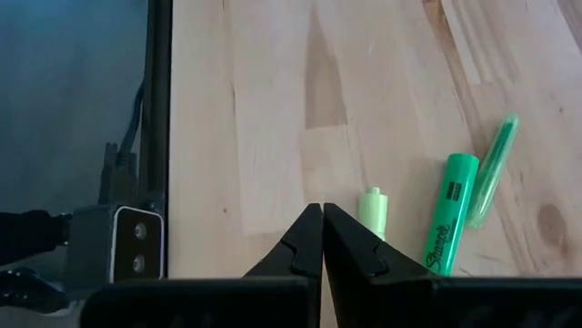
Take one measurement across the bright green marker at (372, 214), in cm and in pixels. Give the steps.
Real span ~ 1.7 cm
Opposite edges: (358, 214), (386, 214)
Apparent span = 386 - 358 = 28 px
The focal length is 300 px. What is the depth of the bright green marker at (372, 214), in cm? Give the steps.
Distance = focal length * real span / apparent span = 300 * 1.7 / 28 = 18.2 cm
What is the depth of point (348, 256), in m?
0.069
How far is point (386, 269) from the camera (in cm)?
6.0
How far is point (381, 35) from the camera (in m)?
0.234
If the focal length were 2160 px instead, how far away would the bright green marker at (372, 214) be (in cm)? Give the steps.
Distance = focal length * real span / apparent span = 2160 * 1.7 / 28 = 131.1 cm
